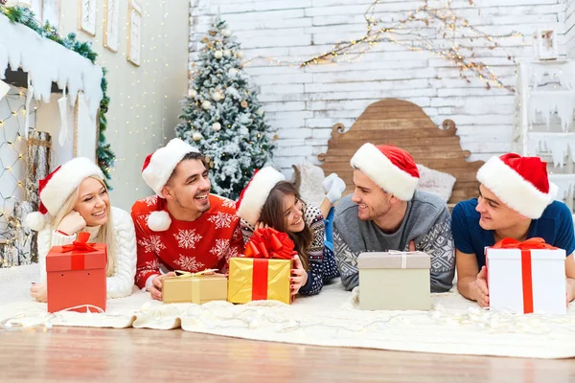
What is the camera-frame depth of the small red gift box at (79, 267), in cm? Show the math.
Opposite edges: (82, 232), (82, 312)
True size parallel to the image plane ≈ 27.9 cm
Apparent size = 312 − 232 = 80 px
Focal length ≈ 540 px
Distance = focal length × true size ÷ apparent size = 540 × 27.9 ÷ 80 = 188.3 cm
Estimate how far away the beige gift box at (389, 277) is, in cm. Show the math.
Opposite edges: (358, 281), (430, 281)
True size parallel to the image plane ≈ 25.4 cm
Apparent size = 430 − 358 = 72 px
Distance = focal length × true size ÷ apparent size = 540 × 25.4 ÷ 72 = 190.5 cm
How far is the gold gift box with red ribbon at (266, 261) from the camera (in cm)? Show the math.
Opposite edges: (261, 227), (261, 300)
True size parallel to the image plane ≈ 27.4 cm
Apparent size = 300 − 227 = 73 px
Distance = focal length × true size ÷ apparent size = 540 × 27.4 ÷ 73 = 202.7 cm
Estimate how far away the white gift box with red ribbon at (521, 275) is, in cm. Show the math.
Opposite edges: (486, 276), (566, 277)
True size parallel to the image plane ≈ 27.3 cm
Apparent size = √((566 − 486)² + (277 − 276)²) = 80 px
Distance = focal length × true size ÷ apparent size = 540 × 27.3 ÷ 80 = 184.3 cm
